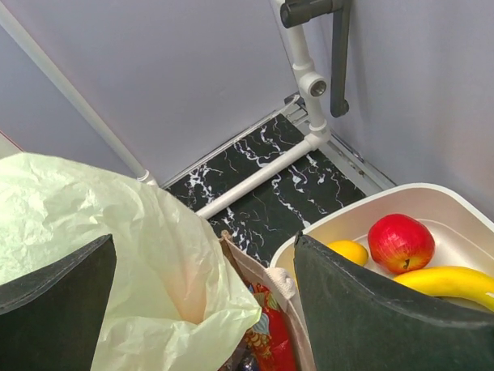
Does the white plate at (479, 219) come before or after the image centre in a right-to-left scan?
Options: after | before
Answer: before
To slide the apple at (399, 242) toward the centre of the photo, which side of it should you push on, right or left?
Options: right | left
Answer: right
